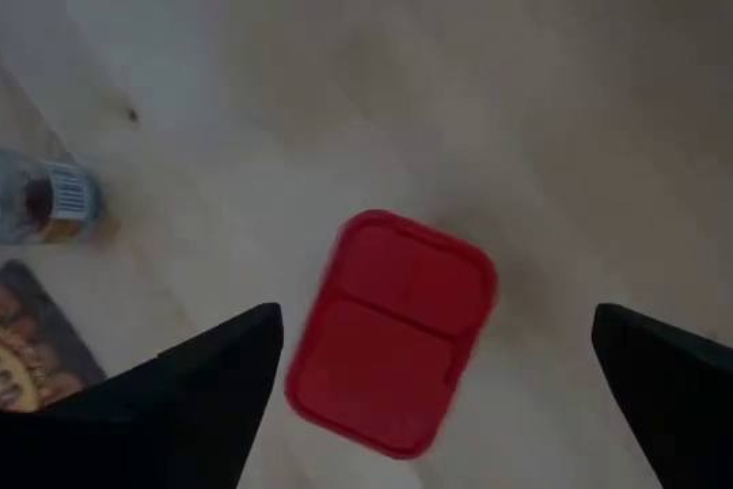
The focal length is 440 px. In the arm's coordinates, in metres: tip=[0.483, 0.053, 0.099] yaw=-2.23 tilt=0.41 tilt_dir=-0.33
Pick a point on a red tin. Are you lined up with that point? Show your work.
Red tin: at (394, 333)
Spot straight below the gripper: (439, 314)
Gap right in the image ≈ -0.012 m
Gap up in the image ≈ -0.006 m
Image right, in the arm's axes = (cos(yaw), sin(yaw)) = (cos(-2.23), sin(-2.23)) = (-0.612, -0.790)
Image up, in the arm's axes = (-sin(yaw), cos(yaw)) = (0.790, -0.612)
Move = gap right × image right + gap up × image up = -0.012 × (-0.612, -0.790) + (-0.006) × (0.790, -0.612) = (0.003, 0.013) m
Target = tip + move = (0.483, 0.053) + (0.003, 0.013) = (0.486, 0.066) m
Distance to move = √(0.003² + 0.013²) = 0.013 m
Lined up (within 0.02 m)? 0.013 < 0.02, so yes
